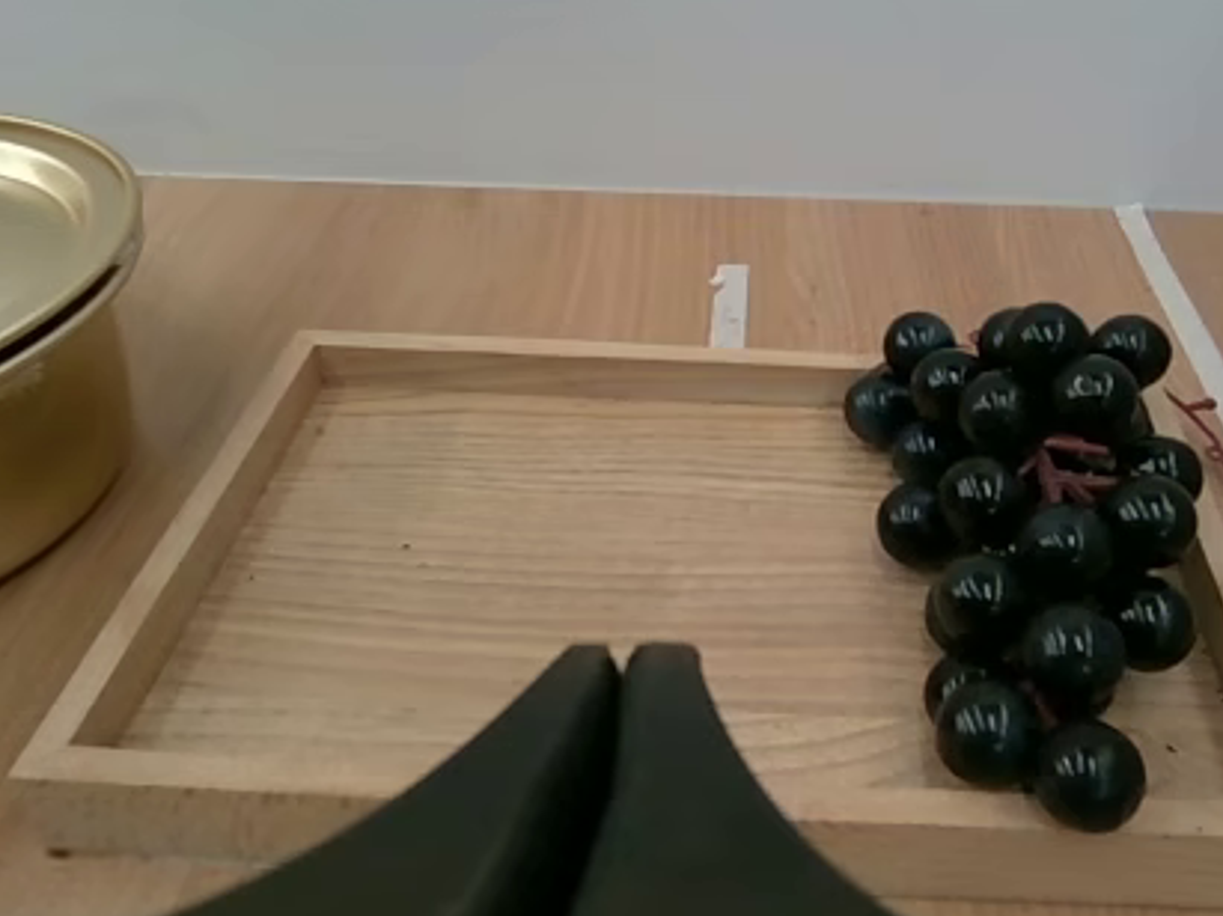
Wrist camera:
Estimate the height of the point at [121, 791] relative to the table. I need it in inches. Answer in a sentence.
It's 0.8 inches up.
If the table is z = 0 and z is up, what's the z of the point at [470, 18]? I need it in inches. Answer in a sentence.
It's 2.8 inches up.
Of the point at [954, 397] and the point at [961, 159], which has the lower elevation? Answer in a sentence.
The point at [961, 159] is lower.
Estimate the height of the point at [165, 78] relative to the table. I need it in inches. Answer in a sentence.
Its height is 1.7 inches.
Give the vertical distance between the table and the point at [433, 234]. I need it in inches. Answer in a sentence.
Its height is 0.0 inches.
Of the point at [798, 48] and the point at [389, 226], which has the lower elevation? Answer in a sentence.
It's the point at [389, 226].
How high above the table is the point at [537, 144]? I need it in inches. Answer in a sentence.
Its height is 0.7 inches.
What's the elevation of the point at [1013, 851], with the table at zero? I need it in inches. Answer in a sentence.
Its height is 0.7 inches.
